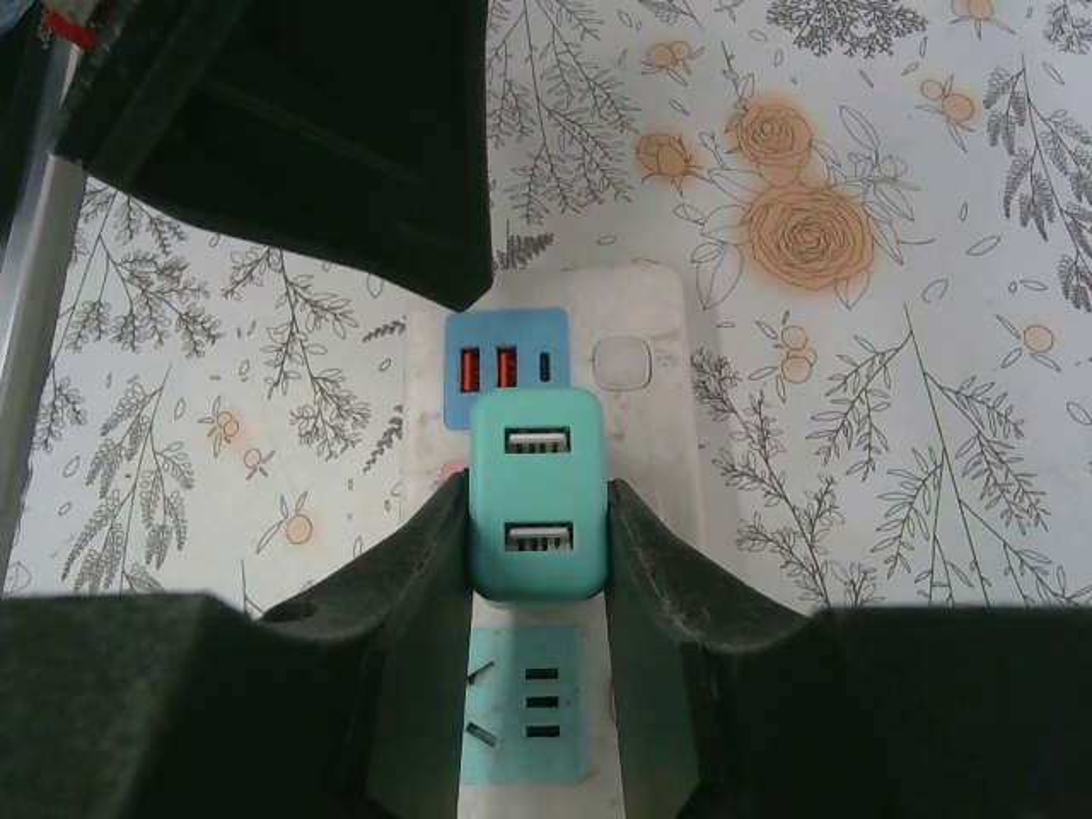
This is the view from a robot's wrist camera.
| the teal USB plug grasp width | 0.025 m. |
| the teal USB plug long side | 0.039 m. |
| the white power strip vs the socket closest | The socket. |
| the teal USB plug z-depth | 0.127 m. |
